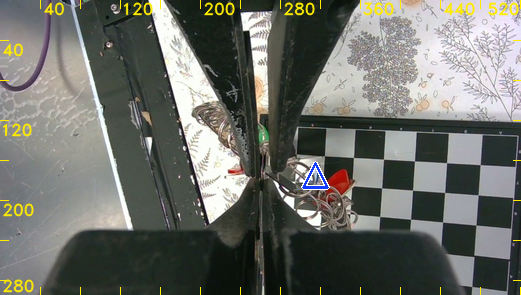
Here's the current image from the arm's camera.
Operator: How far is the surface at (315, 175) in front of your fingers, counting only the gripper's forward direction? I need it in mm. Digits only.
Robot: 107
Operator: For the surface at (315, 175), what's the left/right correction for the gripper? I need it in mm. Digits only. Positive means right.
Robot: 65
